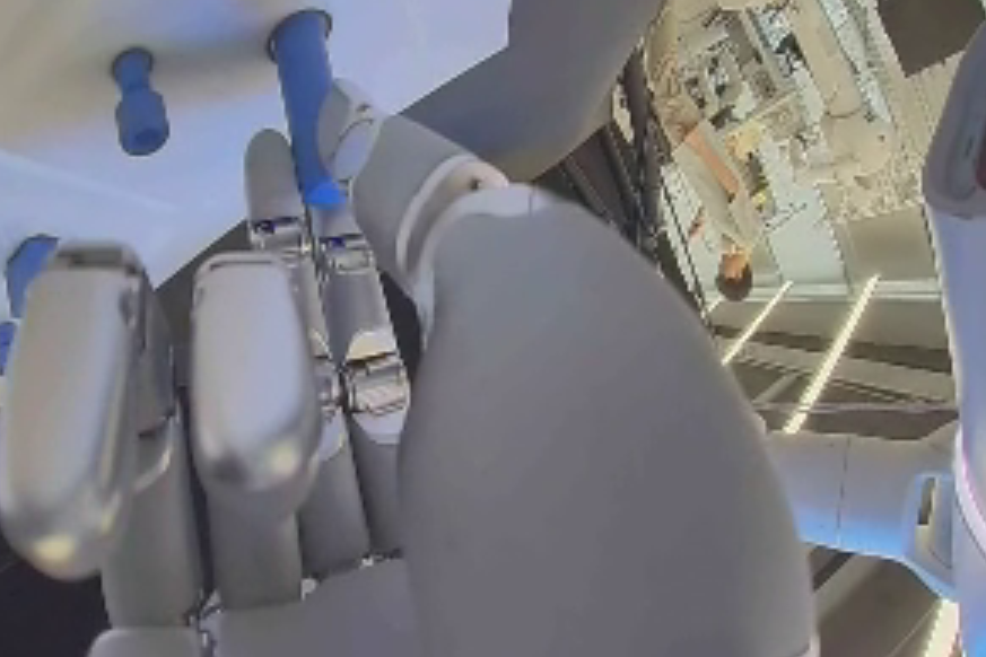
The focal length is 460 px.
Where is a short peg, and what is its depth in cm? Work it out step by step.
Location: (140, 96)
Edges: (137, 48), (144, 153)
Apparent size = √((144 − 137)² + (153 − 48)²) = 105 px
True size ≈ 2.3 cm
Distance from the camera = focal length × true size / apparent size = 460 × 2.3 / 105 = 10.1 cm
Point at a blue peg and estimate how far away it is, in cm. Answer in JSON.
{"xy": [303, 103], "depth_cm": 12.3}
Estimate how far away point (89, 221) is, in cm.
14.1
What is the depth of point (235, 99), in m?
0.14
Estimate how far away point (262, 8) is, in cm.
11.6
